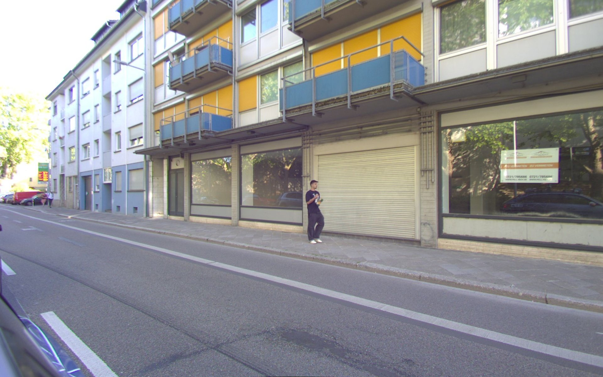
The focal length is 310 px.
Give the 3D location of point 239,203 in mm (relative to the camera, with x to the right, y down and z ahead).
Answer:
(-2388, 661, 13116)

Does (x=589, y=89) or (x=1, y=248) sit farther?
(x=1, y=248)

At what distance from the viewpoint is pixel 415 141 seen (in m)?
8.22

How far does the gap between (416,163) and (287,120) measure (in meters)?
3.88

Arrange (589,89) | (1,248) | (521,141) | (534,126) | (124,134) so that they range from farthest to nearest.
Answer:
(124,134) → (521,141) → (1,248) → (534,126) → (589,89)

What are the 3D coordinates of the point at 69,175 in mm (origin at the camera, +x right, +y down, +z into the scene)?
(-22656, -1185, 31254)

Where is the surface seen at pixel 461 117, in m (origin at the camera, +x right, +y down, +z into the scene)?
(3.93, -1.61, 7.47)

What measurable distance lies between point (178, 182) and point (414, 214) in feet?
40.8

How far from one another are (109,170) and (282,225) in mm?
18378

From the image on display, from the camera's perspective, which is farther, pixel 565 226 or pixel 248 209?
pixel 248 209

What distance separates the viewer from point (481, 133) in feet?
27.7

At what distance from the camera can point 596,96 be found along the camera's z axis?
5.95m

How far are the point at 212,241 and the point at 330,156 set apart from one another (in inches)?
182

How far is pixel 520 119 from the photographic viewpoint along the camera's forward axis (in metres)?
6.80

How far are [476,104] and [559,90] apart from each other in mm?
1508

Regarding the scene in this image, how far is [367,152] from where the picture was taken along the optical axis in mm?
9170

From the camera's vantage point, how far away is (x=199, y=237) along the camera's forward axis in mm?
10972

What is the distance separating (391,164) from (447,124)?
1.68 meters

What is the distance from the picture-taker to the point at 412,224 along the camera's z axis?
27.1 feet

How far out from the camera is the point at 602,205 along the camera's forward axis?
15.9 m

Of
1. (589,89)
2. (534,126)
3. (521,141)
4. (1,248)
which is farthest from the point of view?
(521,141)

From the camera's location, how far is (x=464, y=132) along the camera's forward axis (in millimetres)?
7792

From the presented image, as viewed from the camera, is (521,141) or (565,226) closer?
(565,226)
